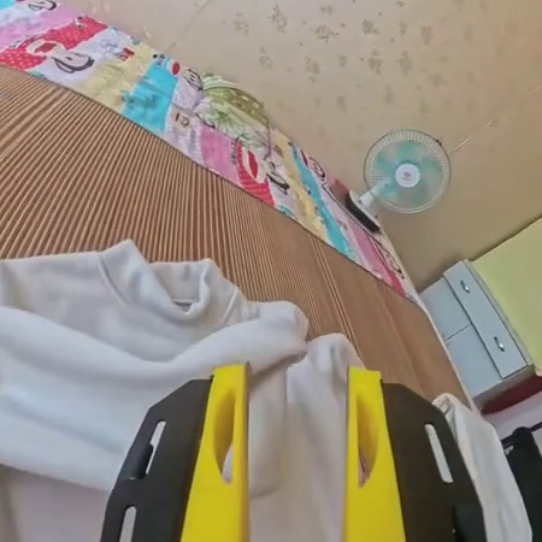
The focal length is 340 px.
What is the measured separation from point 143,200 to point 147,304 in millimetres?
233

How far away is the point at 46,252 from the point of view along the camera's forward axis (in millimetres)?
322

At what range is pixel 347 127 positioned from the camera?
1518 mm

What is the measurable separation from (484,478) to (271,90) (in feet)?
4.916

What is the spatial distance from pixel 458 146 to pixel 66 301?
1.889 m

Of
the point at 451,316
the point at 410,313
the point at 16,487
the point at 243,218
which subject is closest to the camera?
the point at 16,487

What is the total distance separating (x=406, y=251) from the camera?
2.075 meters

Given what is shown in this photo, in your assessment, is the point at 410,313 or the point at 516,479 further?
the point at 410,313

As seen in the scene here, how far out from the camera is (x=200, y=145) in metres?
0.858

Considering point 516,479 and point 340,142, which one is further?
point 340,142

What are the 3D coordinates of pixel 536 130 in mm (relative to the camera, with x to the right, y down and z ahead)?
(1423, -916, 1532)

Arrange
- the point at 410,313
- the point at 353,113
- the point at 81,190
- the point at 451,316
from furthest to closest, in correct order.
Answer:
the point at 451,316 → the point at 353,113 → the point at 410,313 → the point at 81,190

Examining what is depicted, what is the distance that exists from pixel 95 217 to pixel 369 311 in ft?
2.163

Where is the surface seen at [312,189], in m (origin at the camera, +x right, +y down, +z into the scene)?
(0.146, -0.303, 1.259)

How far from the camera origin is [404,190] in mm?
1421

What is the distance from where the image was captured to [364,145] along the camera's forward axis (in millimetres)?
1586

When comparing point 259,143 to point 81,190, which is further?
point 259,143

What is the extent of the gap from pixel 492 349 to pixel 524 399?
1.906 ft

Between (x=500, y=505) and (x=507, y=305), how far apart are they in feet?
5.964

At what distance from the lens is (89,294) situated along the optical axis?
29.9 cm

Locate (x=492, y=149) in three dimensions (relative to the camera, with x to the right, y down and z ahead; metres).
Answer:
(1.167, -0.751, 1.632)

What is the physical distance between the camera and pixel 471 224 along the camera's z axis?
1988mm

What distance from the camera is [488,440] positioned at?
0.575m
